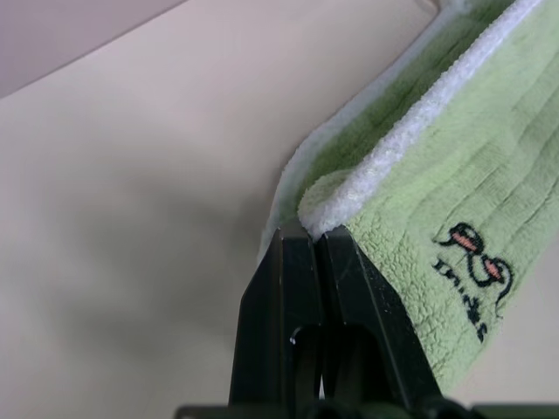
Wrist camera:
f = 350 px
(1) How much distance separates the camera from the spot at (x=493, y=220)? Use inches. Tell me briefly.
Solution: About 5.2 in from the camera.
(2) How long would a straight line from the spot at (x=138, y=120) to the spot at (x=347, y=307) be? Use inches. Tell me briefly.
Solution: 5.9 in
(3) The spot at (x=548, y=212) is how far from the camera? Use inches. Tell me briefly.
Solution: 5.6 in or so.
